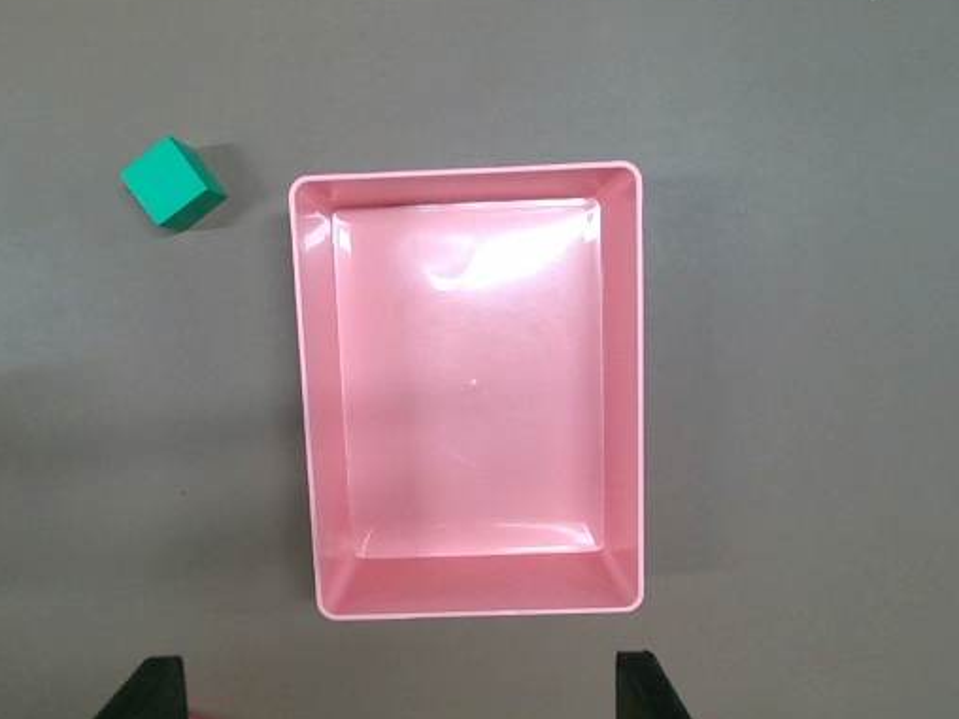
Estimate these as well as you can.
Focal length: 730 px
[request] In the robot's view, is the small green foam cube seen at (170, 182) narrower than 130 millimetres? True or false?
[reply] True
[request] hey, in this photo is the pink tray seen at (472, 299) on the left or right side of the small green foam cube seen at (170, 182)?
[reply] Right
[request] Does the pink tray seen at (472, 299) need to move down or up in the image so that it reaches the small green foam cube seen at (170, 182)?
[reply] Up
